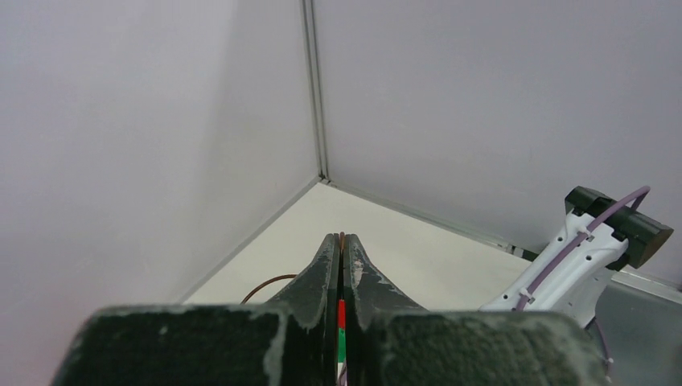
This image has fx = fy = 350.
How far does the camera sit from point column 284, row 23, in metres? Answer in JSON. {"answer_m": 0.88}
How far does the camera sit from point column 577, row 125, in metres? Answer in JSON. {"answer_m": 0.73}
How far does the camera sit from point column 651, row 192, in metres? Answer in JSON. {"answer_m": 0.73}
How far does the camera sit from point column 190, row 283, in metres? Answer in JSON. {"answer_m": 0.87}
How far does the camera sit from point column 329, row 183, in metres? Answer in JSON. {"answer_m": 1.22}
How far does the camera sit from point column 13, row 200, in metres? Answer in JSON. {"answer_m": 0.52}
